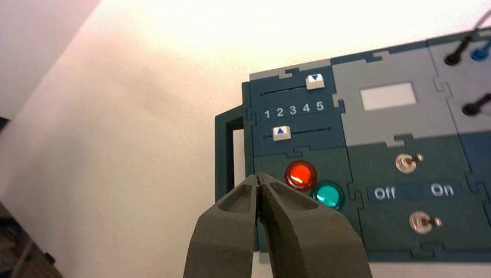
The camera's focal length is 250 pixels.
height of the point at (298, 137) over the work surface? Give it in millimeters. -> 85
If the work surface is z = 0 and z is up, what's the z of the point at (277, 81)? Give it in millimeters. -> 86
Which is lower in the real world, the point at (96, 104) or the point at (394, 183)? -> point at (96, 104)
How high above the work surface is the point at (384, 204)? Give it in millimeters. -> 84
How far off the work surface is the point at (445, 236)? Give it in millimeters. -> 84
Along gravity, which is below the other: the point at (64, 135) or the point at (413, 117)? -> point at (64, 135)
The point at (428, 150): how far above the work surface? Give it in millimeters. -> 85
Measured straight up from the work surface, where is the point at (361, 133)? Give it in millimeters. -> 85
